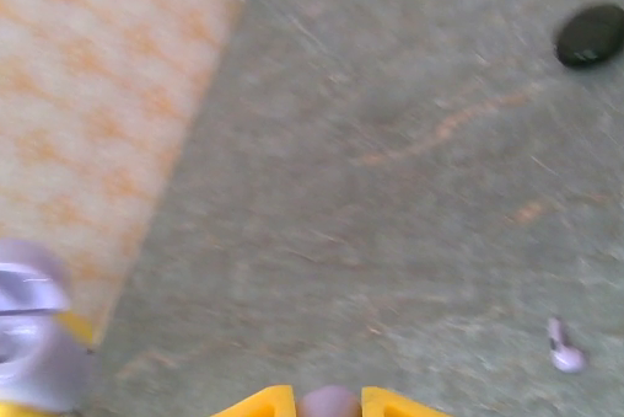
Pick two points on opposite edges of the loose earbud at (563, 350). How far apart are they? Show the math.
Actual span ≈ 3.1 cm
Endpoints: (548, 327), (577, 372)
Span in pixels = √((577 - 548)² + (372 - 327)²) = 54 px
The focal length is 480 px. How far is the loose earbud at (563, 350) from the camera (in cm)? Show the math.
Distance = focal length · actual span / span in pixels = 480 · 3.1 / 54 = 27.6 cm
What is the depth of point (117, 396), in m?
0.601
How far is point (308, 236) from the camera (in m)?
0.476
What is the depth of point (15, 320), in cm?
12.9
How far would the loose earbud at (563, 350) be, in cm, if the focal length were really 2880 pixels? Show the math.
Distance = focal length · actual span / span in pixels = 2880 · 3.1 / 54 = 165.3 cm
